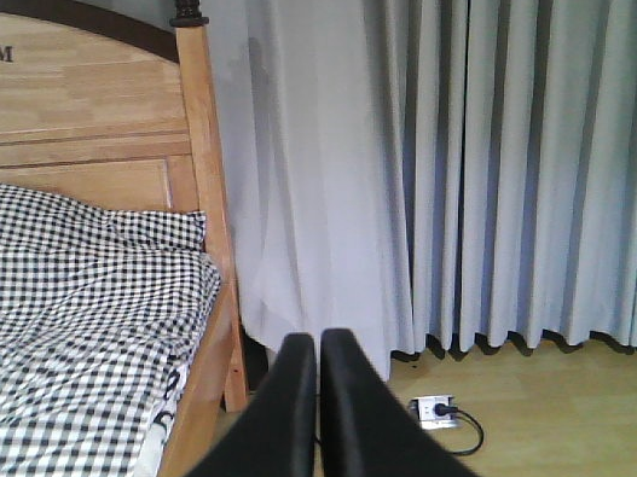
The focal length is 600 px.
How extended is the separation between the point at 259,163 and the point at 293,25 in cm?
35.7

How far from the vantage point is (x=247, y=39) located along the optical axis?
148.7cm

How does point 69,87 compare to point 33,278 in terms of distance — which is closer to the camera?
point 33,278

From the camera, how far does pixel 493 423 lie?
158.5 centimetres

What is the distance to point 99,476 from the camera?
70.9 centimetres

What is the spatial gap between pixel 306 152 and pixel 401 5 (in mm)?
451

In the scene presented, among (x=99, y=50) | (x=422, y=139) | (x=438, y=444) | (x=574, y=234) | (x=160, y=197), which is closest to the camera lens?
(x=438, y=444)

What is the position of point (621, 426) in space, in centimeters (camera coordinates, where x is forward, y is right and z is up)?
(154.6, 76.4, -47.5)

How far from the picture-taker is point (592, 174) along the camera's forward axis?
1669 mm

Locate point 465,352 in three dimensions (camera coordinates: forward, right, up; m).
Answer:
(1.905, 0.463, -0.356)

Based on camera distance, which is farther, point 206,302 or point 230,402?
point 230,402

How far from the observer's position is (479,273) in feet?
5.812

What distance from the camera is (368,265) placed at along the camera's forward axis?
1604 mm

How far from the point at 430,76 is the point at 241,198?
0.595 metres

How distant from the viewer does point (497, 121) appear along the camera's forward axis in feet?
5.413

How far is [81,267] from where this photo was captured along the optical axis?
50.29 inches

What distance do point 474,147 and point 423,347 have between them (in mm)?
622

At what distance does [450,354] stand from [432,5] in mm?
1034

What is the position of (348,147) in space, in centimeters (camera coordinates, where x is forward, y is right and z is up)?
(153.9, 7.8, 23.4)

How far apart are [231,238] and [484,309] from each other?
0.814 metres

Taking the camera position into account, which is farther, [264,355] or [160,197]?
[264,355]

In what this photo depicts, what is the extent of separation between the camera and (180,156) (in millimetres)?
1442

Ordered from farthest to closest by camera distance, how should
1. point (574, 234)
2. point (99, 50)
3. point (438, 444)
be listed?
point (574, 234) > point (99, 50) > point (438, 444)
